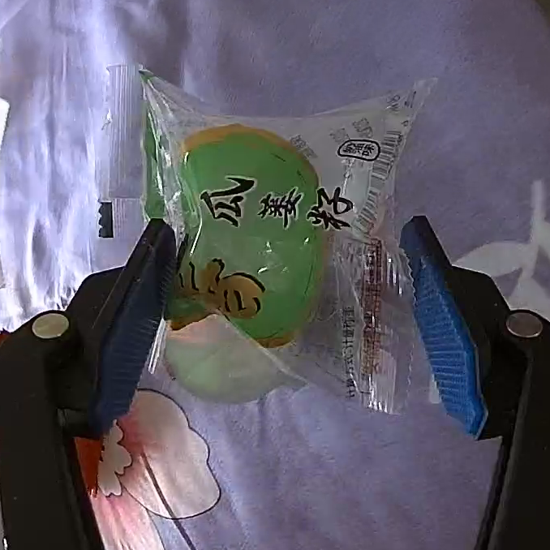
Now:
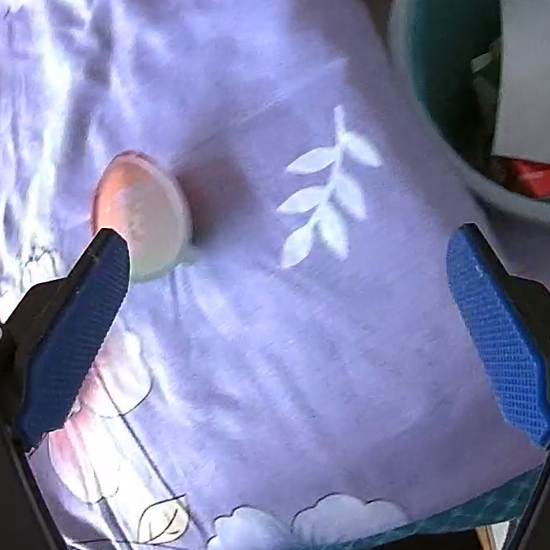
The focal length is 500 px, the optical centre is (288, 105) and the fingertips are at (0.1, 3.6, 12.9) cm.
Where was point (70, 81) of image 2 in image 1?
[127, 76]
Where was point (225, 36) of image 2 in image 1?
[361, 42]
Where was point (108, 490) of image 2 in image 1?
out of view
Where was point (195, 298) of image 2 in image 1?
[291, 415]
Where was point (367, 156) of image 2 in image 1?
out of view
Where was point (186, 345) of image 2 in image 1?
[274, 466]
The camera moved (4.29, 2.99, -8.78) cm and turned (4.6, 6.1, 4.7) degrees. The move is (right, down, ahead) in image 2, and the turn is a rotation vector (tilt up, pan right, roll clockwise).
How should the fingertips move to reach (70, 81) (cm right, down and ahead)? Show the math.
In image 1: (127, 76)
Lens distortion: large, but it mostly cancels out here
Corrected for the turn = (127, 76) rotated by (-4.6, -6.1, -4.7) degrees = (66, 132)
Disparity in y = 132 − 81 = 51 px
Pixels from centre = 132 − 105 = 27 px
Depth = (focal length × move down − pixels from centre × move ahead) ÷ disparity = (500 × 2.99 − 27 × (-8.78)) ÷ 51 = (1495 − (-237.06)) ÷ 51 = 1732.06 ÷ 51 = 34.0 cm
Right of the camera ≈ -16.0 cm
Down from the camera ≈ -1.8 cm
From the fingertips = (right, down, depth) − fingertips = (-16.0, -1.8, 34.0) − (0.1, 3.6, 12.9) = (-16.1, -5.4, 21.1) cm
Between the fingers? no
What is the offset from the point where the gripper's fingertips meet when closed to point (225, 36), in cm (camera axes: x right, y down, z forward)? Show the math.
In image 1: (361, 42)
Lens distortion: small
Corrected for the turn = (361, 42) rotated by (-4.6, -6.1, -4.7) degrees = (303, 79)
Disparity in x = 303 − 225 = 78 px
Pixels from centre = 303 − 288 = 15 px
Depth = (focal length × move right − pixels from centre × move ahead) ÷ disparity = (500 × 4.29 − 15 × (-8.78)) ÷ 78 = (2145 − (-131.7)) ÷ 78 = 2276.7 ÷ 78 = 29.2 cm
Right of the camera = (x − centre x) × depth ÷ focal length = (225 − 288) × 29.2 ÷ 500 = -3.7 cm
Down from the camera = (y − centre y) × depth ÷ focal length = (36 − 105) × 29.2 ÷ 500 = -4.0 cm
From the fingertips = (right, down, depth) − fingertips = (-3.7, -4.0, 29.2) − (0.1, 3.6, 12.9) = (-3.8, -7.6, 16.3) cm
Between the fingers? no
